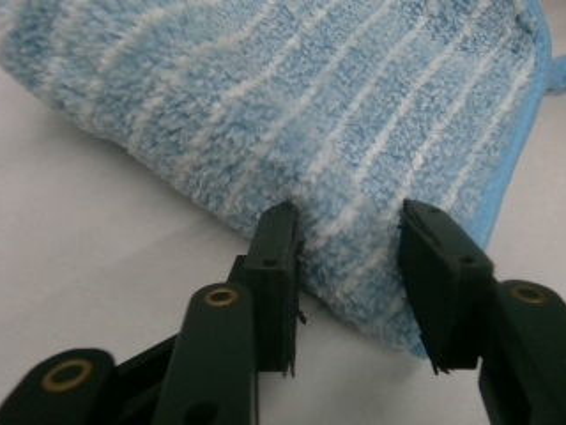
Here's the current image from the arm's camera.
How far is the surface at [11, 29] located from the surface at [135, 236]? Roughly is fine. Don't use digits.

six centimetres

How far do you reckon the surface at [460, 284] is from the surface at [474, 69]? Roughly is fine. Don't use digits.

thirteen centimetres

Do you think the surface at [135, 236] or the surface at [474, 69] is closer to the camera?

the surface at [135, 236]

What's the 3D distance the surface at [273, 296] to the surface at [540, 61]? Roughly is fine. Don't use digits.

eighteen centimetres

For the surface at [540, 61] and the surface at [115, 215], whose distance to the camera is larger?

the surface at [540, 61]

How much distance separates the camera from the surface at [273, 296]? Roughly is fine. Don't use digits.

seven centimetres

Is the surface at [11, 29] nearer the camera than the surface at [460, 284] is? Answer yes or no.

no

